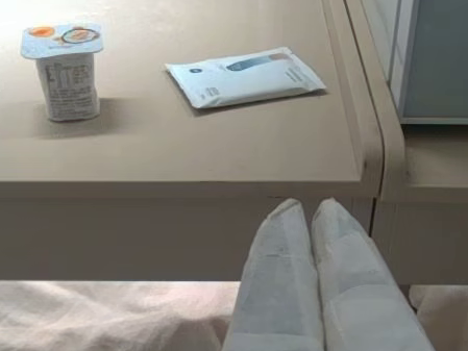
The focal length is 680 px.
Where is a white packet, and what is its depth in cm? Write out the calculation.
Position in the image: (266, 75)
Endpoints: (180, 87), (311, 68)
Apparent size = √((311 - 180)² + (87 - 68)²) = 132 px
Physical size ≈ 12.3 cm
Depth = focal length · physical size / apparent size = 680 · 12.3 / 132 = 63.4 cm
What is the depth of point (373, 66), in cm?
58.7
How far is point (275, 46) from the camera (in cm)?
68.2
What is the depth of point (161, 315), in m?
0.790
